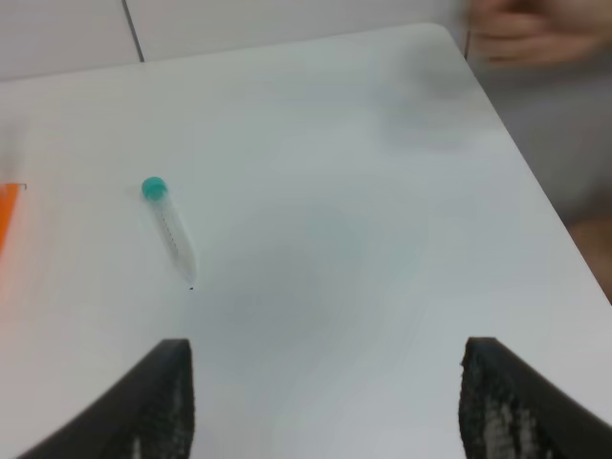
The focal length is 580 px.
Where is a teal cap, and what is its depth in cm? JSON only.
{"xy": [154, 186], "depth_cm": 53.9}
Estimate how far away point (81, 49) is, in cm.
66.2
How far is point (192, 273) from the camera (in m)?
0.48
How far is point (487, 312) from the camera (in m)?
0.44
